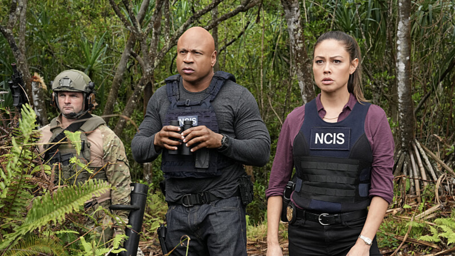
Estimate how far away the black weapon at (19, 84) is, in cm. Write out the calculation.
Edges: (11, 65), (22, 106)
Real size ≈ 29.3 cm
Size in pixels = √((22 - 11)² + (106 - 65)²) = 42 px
Focal length ≈ 450 px
Depth = focal length · real size / size in pixels = 450 · 29.3 / 42 = 313.9 cm
